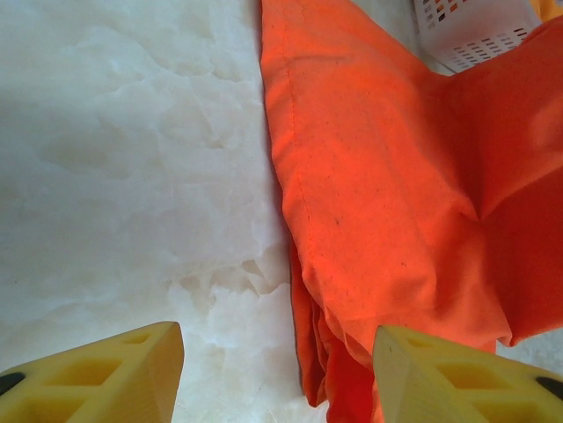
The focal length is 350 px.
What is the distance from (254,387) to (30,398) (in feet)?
0.447

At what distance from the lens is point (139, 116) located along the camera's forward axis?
167mm

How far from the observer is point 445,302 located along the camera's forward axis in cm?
25.9

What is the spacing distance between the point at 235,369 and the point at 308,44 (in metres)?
0.211

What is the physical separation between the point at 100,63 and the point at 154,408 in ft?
0.496

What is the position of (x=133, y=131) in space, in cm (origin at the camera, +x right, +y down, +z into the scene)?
(-6.8, -3.9, 16.4)

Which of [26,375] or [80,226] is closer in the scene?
[26,375]

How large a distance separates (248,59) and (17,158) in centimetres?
14.2

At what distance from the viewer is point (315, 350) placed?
20.1 cm

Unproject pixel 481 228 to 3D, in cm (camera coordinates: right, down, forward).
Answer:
(19.2, 1.3, 31.9)

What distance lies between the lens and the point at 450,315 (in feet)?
0.839

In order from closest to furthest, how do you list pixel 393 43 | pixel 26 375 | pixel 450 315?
pixel 26 375 < pixel 450 315 < pixel 393 43

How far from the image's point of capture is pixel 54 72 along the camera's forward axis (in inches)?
5.78

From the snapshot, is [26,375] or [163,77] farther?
[163,77]

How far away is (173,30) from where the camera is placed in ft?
0.617

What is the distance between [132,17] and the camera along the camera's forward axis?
174 mm

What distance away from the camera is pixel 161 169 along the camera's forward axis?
0.554ft
